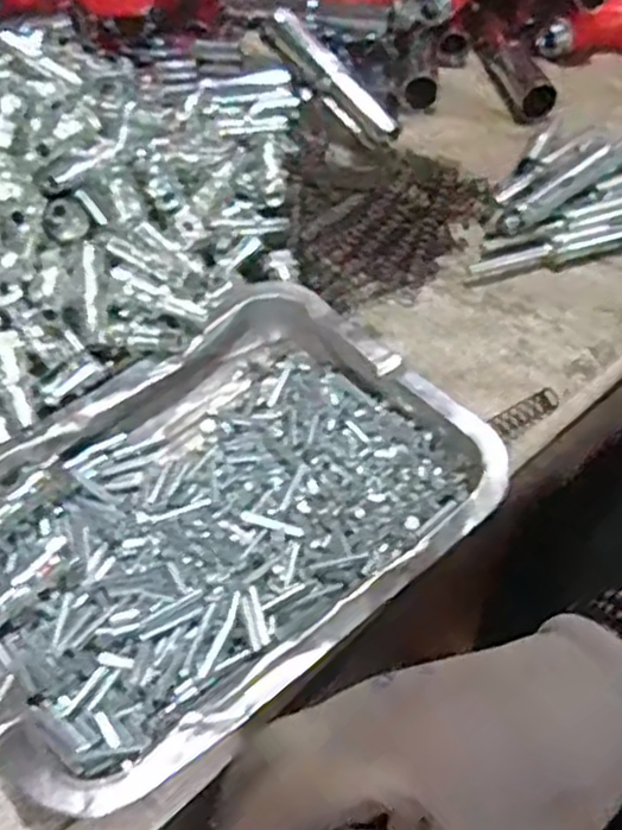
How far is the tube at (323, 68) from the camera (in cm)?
59.0
